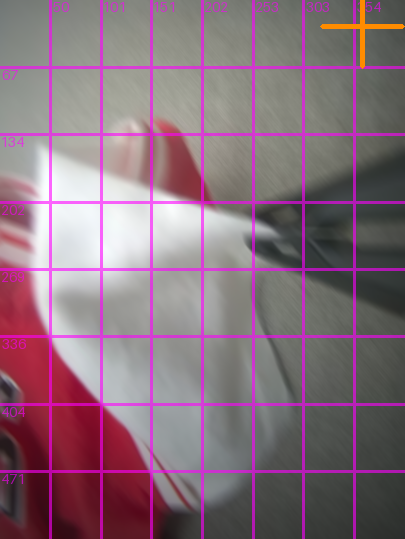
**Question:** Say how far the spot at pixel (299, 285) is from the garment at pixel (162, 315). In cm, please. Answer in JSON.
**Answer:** {"result_cm": 6.0}

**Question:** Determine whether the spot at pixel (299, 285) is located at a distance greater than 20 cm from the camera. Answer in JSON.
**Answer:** {"result": false}

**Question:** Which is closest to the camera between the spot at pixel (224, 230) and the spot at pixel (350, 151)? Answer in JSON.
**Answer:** {"result": "spot at pixel (224, 230)"}

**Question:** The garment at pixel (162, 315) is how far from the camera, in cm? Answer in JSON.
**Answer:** {"result_cm": 9.2}

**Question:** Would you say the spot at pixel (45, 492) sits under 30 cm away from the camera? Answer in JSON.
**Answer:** {"result": true}

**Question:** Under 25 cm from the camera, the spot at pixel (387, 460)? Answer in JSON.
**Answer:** {"result": true}

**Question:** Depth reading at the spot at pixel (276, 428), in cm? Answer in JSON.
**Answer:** {"result_cm": 12.8}

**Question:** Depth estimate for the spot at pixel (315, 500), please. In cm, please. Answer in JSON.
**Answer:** {"result_cm": 13.7}

